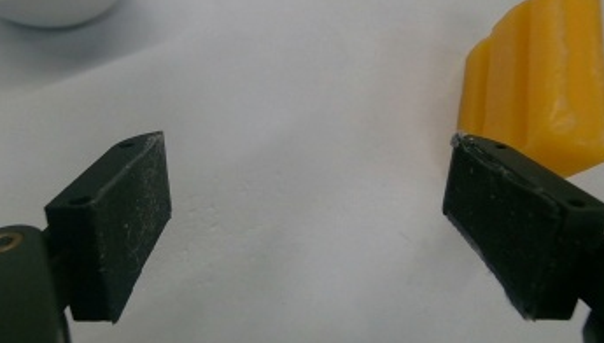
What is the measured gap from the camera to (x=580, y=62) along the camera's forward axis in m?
0.17

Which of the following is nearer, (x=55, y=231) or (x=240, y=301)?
(x=55, y=231)

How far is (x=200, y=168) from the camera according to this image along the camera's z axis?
0.599 ft

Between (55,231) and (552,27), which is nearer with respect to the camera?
(55,231)

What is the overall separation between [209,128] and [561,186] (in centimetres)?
15.3

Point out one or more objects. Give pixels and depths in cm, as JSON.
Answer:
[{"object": "block", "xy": [547, 77], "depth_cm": 16.6}]

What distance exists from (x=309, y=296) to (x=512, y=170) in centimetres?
11.0

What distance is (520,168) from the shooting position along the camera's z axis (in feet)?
0.28

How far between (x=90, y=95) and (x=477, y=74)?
0.22m

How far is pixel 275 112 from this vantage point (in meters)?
0.20

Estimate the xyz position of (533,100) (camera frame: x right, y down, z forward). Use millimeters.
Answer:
(101, -31, 170)

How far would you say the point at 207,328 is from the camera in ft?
0.51

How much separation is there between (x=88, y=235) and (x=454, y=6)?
0.29 m

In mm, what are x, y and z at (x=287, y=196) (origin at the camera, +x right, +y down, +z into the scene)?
(-7, 12, 188)

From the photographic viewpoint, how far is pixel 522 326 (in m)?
0.19

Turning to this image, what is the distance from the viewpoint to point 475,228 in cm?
9.6

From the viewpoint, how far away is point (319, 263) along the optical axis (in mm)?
178

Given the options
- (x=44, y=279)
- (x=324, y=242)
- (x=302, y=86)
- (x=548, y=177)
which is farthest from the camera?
(x=302, y=86)
